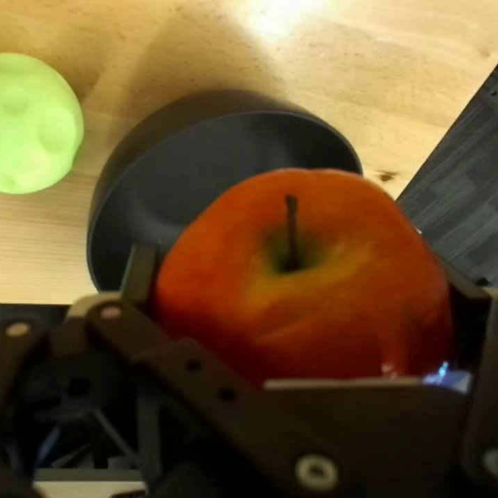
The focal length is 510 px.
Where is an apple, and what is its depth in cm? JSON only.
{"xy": [300, 284], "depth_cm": 11.8}
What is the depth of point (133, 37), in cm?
26.6
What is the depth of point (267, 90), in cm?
31.4
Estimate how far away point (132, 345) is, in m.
0.101
